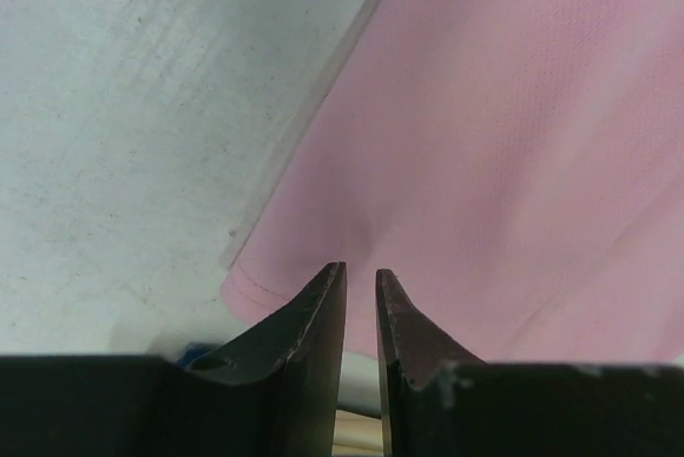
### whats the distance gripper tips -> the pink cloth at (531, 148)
7.3 cm away.

